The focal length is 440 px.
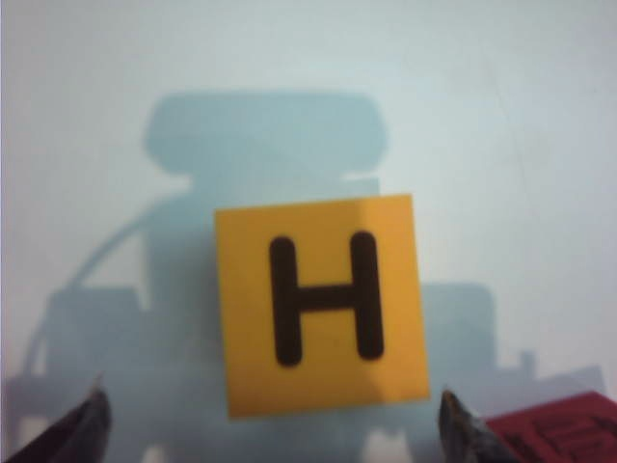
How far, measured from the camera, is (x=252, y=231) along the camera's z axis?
0.350 ft

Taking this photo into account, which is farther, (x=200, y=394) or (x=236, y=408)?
(x=200, y=394)

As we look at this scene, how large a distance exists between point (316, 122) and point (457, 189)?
0.185 feet

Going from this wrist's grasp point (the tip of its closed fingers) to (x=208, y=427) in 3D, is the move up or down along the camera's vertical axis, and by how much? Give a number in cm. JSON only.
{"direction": "down", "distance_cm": 3.1}

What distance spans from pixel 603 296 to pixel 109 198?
0.180 m

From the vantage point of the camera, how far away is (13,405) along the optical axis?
0.151 metres

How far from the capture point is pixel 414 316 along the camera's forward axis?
0.107 metres

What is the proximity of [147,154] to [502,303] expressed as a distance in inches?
5.39

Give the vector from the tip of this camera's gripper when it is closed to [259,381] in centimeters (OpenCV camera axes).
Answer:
(-0.4, -0.1, 0.9)

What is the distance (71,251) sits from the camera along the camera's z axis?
0.504 ft

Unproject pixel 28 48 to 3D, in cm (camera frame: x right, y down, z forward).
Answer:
(-10.1, -6.4, 15.5)

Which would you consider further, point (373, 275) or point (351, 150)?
point (351, 150)

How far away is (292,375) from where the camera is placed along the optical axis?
10.5 centimetres

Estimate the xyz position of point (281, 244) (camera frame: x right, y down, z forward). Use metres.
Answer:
(-0.008, 0.004, 0.107)

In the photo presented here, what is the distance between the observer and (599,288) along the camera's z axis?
0.522 ft

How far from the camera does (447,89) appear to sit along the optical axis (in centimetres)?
16.0

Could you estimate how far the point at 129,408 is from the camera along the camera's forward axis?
6.00 inches

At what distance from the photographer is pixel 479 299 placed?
0.517ft

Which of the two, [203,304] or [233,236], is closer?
[233,236]

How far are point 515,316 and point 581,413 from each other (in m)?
0.036

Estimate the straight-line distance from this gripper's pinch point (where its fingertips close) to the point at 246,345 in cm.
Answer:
1.5

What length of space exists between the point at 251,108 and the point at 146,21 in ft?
0.158

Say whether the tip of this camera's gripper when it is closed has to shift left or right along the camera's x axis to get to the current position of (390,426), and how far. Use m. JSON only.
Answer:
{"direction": "right", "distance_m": 0.036}

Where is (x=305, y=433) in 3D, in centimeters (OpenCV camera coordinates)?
(-0.3, 7.1, 15.4)

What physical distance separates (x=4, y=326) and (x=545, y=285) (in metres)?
0.191
